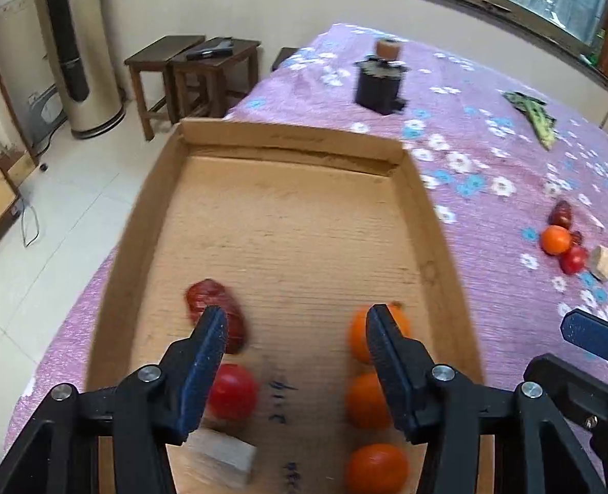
Which sits further from the lens, the surface at (515,98) or the surface at (355,402)?
Answer: the surface at (515,98)
what is distance of the surface at (241,489) to the camera
Answer: 0.128 m
0.09 m: is the surface at (560,323) farther than that from the camera? True or false?
Answer: true
Please determine how far apart the surface at (108,82) and the surface at (355,402) are.
Answer: 1.960 m
Depth reading at the surface at (372,439)?
Answer: 0.153 m
The surface at (108,82) is how far from the camera?
Answer: 1.380 m
need distance the surface at (241,489) to the surface at (372,439)
Answer: 0.077 m
